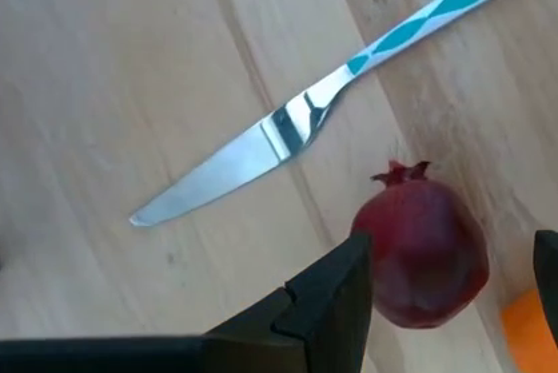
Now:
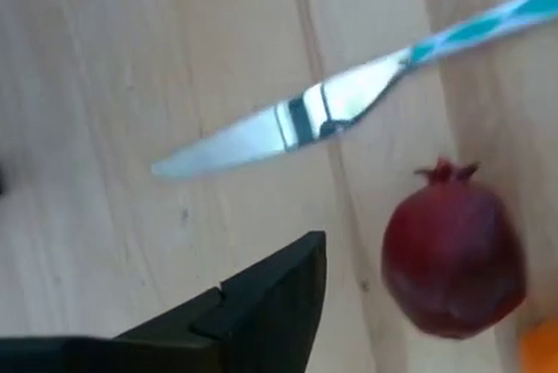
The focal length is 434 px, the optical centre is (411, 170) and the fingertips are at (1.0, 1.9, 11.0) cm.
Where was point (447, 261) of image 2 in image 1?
[410, 257]
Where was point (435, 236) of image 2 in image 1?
[396, 235]
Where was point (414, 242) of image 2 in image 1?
[377, 243]
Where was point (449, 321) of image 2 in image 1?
[418, 313]
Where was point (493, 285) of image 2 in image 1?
[454, 274]
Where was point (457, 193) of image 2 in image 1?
[412, 191]
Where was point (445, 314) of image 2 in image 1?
[413, 308]
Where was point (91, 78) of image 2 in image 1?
[57, 147]
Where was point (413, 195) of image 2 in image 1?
[371, 200]
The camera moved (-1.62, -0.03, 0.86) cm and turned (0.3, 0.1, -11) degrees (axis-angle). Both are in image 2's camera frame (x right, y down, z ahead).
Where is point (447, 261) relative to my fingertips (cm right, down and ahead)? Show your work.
In image 1: (410, 257)
Lens distortion: small
Corrected for the turn = (410, 257) rotated by (-0.3, -0.1, 11) degrees = (392, 257)
Shift in x = 392 - 447 = -55 px
Pixels from centre = 392 - 411 = -19 px
Depth = (focal length * move right - pixels from centre * move ahead) / shift = (434 * (-1.62) - (-19) * 0.86) / (-55) = (-703.08 - (-16.34)) / (-55) = -686.74 / (-55) = 12.5 cm
Right of the camera = (x - centre x) * depth / focal length = (447 - 411) * 12.5 / 434 = 1.0 cm
Down from the camera = (y - centre y) * depth / focal length = (261 - 170) * 12.5 / 434 = 2.6 cm
Offset = (right, down, depth) - fingertips = (1.0, 2.6, 12.5) - (1.0, 1.9, 11.0) = (0.0, 0.7, 1.5) cm
Would the fingertips close on that exact spot? maybe
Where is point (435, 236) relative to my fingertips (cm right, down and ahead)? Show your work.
In image 1: (396, 235)
Lens distortion: small
Corrected for the turn = (396, 235) rotated by (-0.3, -0.1, 11) degrees = (383, 233)
Shift in x = 383 - 435 = -52 px
Pixels from centre = 383 - 411 = -28 px
Depth = (focal length * move right - pixels from centre * move ahead) / shift = (434 * (-1.62) - (-28) * 0.86) / (-52) = (-703.08 - (-24.08)) / (-52) = -679 / (-52) = 13.1 cm
Right of the camera = (x - centre x) * depth / focal length = (435 - 411) * 13.1 / 434 = 0.7 cm
Down from the camera = (y - centre y) * depth / focal length = (236 - 170) * 13.1 / 434 = 2.0 cm
Offset = (right, down, depth) - fingertips = (0.7, 2.0, 13.1) - (1.0, 1.9, 11.0) = (-0.3, 0.1, 2.1) cm
Would the fingertips close on that exact spot? no
